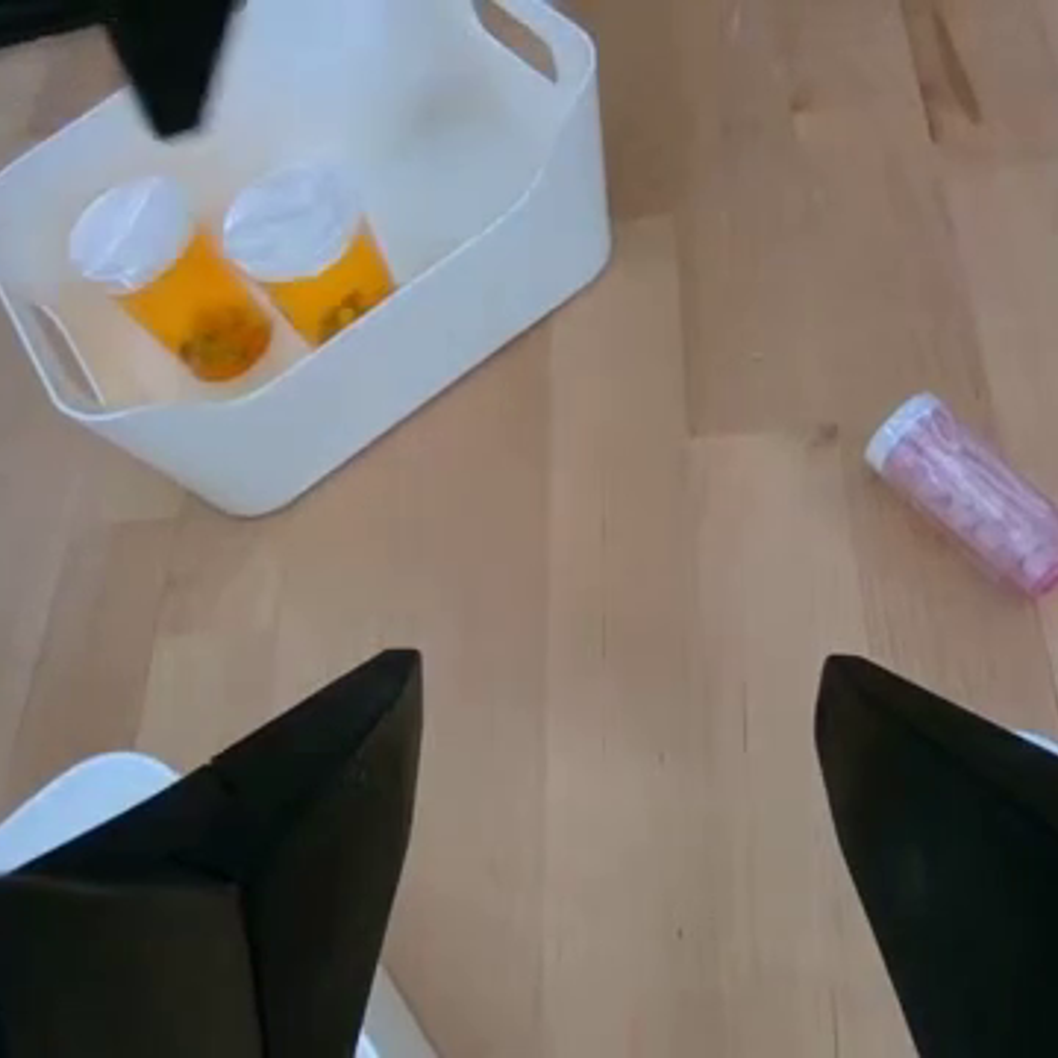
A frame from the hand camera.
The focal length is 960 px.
If a card slides sideways across the lens and the white cap @ (x=133, y=230) is still visible after the pink bottle @ (x=930, y=456) is hidden, which side did the card come from, right or left?
right

For the shortest reach from an image edge to the pink bottle @ (x=930, y=456), should the arm enter from the right or left edge?
right

Looking from the bottom of the picture upward, is the white cap @ (x=133, y=230) seen later than the pink bottle @ (x=930, y=456)?
yes

If this photo were placed immediately to the left of another photo, would the white cap @ (x=133, y=230) be closer to the join than to this photo's outer edge?
no

